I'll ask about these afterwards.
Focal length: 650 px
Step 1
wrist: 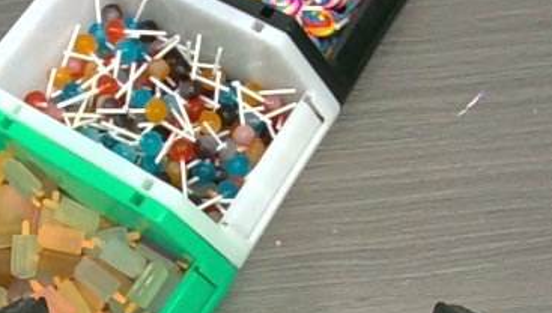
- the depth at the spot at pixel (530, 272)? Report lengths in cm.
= 39.7
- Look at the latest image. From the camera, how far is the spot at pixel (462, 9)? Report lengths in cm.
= 47.4
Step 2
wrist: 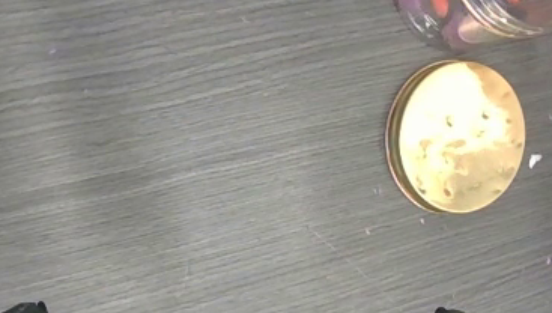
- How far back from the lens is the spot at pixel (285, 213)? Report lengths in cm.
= 33.7
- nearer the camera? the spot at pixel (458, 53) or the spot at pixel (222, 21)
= spot at pixel (222, 21)
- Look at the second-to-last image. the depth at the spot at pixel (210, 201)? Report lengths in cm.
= 38.4
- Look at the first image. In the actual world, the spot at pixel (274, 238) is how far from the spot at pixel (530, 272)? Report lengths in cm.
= 15.8
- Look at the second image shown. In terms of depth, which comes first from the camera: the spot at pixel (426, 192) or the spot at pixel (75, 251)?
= spot at pixel (75, 251)
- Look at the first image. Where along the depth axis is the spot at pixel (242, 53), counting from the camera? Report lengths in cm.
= 39.9
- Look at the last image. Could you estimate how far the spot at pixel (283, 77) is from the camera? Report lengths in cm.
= 33.6
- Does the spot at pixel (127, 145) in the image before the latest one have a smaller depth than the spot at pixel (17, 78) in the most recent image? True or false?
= false
